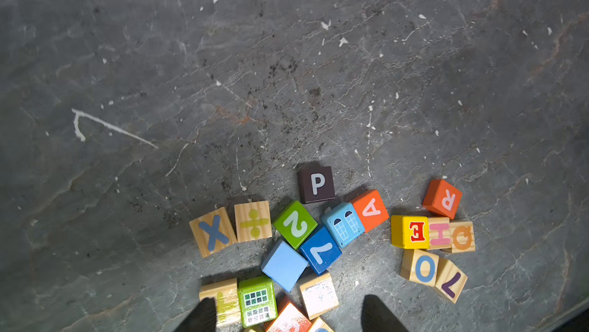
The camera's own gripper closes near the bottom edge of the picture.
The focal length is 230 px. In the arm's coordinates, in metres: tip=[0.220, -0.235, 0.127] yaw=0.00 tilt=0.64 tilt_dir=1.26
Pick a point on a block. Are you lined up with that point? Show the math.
Block: pixel (370, 210)
Spot straight below the gripper: (262, 262)
Offset right in the picture: about 0.102 m
Offset up in the picture: about 0.042 m
Picture right, in the arm's axes = (cos(yaw), sin(yaw)) = (cos(0.00), sin(0.00)) = (1.000, 0.000)
Picture up, in the arm's axes = (-sin(yaw), cos(yaw)) = (0.000, 1.000)
Move = offset right * picture right + offset up * picture up = 0.102 * (1.000, 0.000) + 0.042 * (0.000, 1.000) = (0.102, 0.042) m
Goal = tip + move = (0.220, -0.235) + (0.102, 0.042) = (0.322, -0.193) m
Length of the move = sqrt(0.102^2 + 0.042^2) = 0.110 m
Lined up (within 0.02 m)? 0.110 >= 0.02, so no
